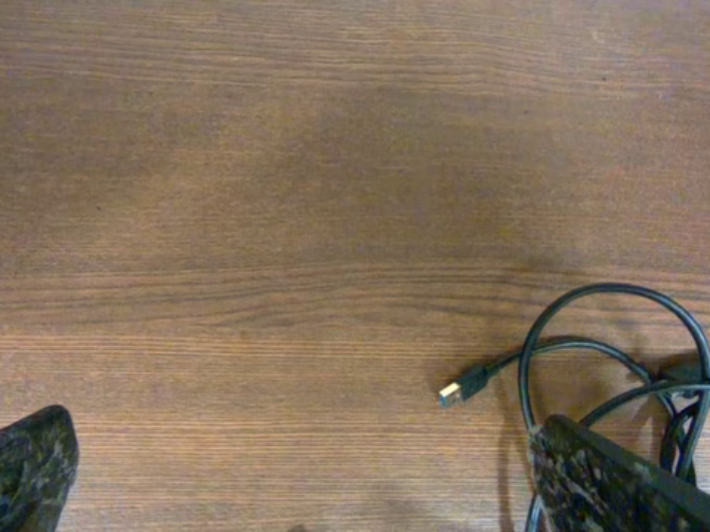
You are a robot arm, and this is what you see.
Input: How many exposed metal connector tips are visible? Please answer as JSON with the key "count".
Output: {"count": 1}
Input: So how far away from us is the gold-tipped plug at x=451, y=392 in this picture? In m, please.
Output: Roughly 0.293 m
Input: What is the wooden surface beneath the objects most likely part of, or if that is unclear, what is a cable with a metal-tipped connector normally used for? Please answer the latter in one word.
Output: Connection
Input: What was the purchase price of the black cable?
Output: The photo cannot show that.
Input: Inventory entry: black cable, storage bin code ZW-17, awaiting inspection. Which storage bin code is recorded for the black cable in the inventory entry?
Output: Bin code ZW-17
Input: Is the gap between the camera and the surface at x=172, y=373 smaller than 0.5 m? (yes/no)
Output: Yes
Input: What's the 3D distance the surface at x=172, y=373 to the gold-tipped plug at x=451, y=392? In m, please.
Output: Roughly 0.167 m
